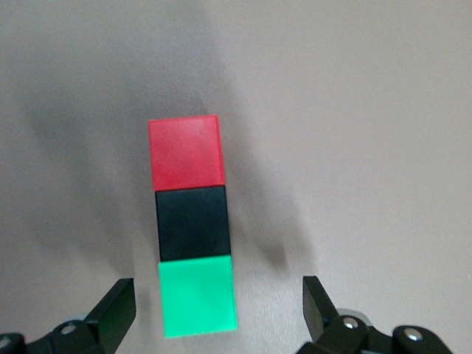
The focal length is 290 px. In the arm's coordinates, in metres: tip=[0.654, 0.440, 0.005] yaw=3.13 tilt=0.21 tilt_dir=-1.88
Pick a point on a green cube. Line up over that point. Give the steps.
Green cube: at (197, 294)
Spot straight below the gripper: (219, 282)
Error right in the image ≈ -0.009 m
Error up in the image ≈ 0.006 m, after correcting for the viewing angle (in raw pixels, the point is below the landing spot)
Image right, in the arm's axes = (cos(yaw), sin(yaw)) = (cos(3.13), sin(3.13)) = (-1.000, 0.012)
Image up, in the arm's axes = (-sin(yaw), cos(yaw)) = (-0.012, -1.000)
Move = error right × image right + error up × image up = -0.009 × (-1.000, 0.012) + 0.006 × (-0.012, -1.000) = (0.009, -0.006) m
New position = tip + move = (0.654, 0.440) + (0.009, -0.006) = (0.663, 0.434) m
Length of the move = √(0.009² + (-0.006)²) = 0.011 m
Lined up already (within 0.02 m)? 0.011 < 0.02, so yes
